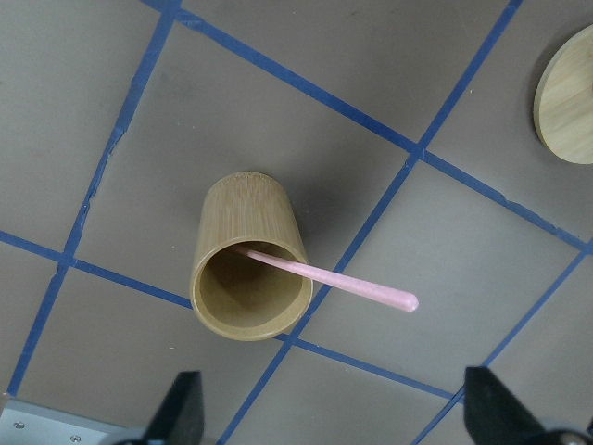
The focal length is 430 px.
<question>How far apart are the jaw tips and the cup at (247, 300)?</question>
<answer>About 18.2cm from the cup.</answer>
